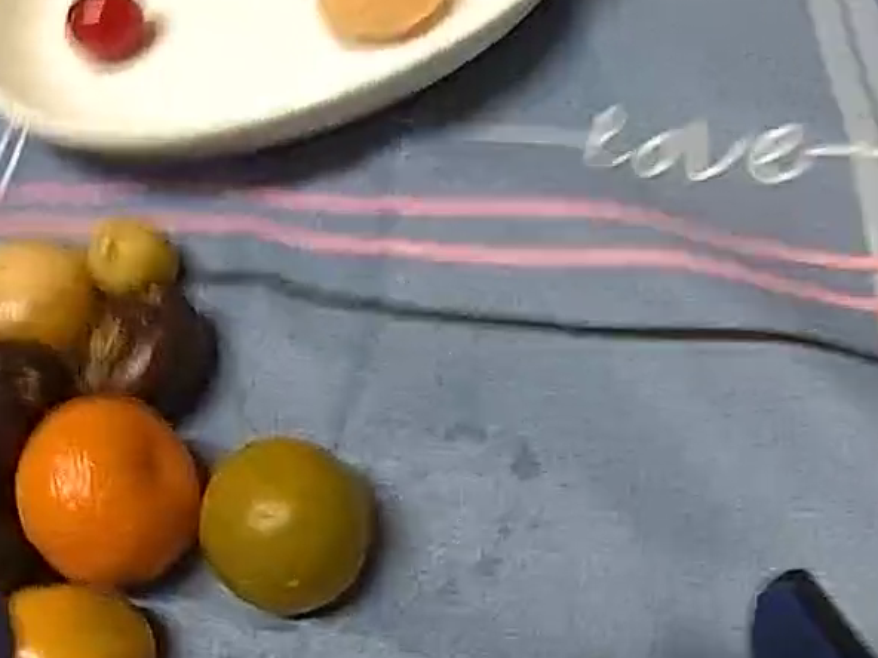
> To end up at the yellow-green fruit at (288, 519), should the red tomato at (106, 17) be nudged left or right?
right
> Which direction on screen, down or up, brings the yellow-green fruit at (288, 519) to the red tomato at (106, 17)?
up
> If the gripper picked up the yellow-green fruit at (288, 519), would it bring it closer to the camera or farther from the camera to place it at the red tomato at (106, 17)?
farther
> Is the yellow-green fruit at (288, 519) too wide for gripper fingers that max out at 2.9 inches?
no
